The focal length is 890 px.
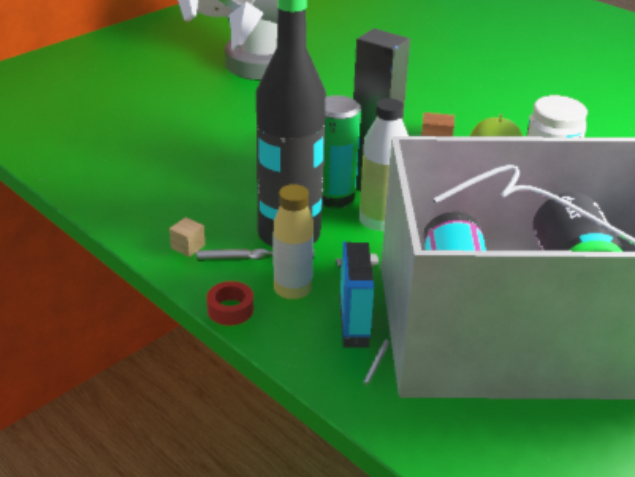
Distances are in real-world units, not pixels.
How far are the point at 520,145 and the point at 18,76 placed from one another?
2.746 feet

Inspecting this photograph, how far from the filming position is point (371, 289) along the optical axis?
2.827 ft

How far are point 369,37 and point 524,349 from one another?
413 mm

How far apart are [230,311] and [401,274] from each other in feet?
0.624

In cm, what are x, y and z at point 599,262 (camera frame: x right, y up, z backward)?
(23.9, -2.0, -76.4)

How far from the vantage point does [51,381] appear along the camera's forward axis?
184.0 centimetres

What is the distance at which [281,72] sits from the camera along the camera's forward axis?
0.918 meters

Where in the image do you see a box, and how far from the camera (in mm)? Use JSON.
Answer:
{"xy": [357, 295], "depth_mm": 866}

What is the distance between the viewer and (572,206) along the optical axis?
0.868m

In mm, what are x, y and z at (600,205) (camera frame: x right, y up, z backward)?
(304, 36, -966)

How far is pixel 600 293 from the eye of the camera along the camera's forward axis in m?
0.785

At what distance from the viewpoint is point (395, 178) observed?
0.887 metres

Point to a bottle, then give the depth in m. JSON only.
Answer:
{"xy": [379, 162], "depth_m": 1.016}

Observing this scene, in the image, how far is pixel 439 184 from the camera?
94.4cm

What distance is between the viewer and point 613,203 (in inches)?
38.00
